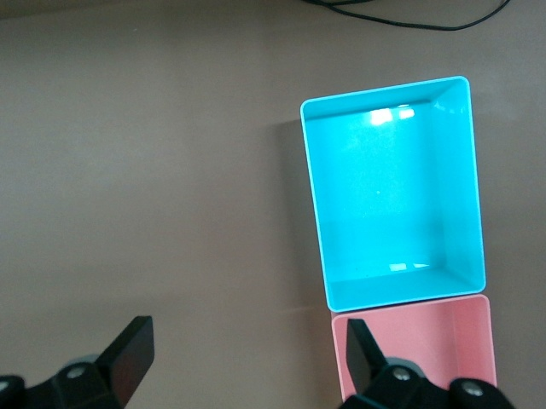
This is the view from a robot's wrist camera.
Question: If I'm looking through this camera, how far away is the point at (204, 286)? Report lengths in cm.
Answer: 60.4

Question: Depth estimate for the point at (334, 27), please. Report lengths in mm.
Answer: 552

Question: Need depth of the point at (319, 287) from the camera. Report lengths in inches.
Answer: 23.5

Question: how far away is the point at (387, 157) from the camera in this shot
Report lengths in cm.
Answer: 57.1

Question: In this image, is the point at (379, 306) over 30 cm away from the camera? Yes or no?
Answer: Yes.

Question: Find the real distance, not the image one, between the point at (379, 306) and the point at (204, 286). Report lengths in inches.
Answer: 12.0

